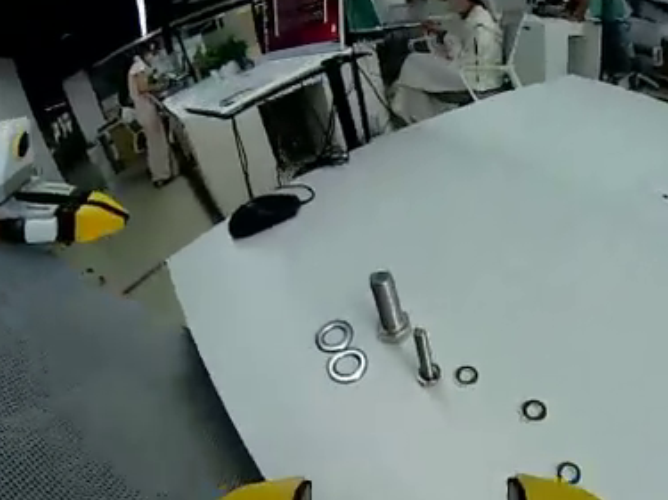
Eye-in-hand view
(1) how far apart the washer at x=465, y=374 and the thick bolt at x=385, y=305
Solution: 3.4 inches
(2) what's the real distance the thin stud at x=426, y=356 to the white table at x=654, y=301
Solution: 9.5 inches
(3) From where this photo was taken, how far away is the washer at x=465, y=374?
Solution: 10.8 inches
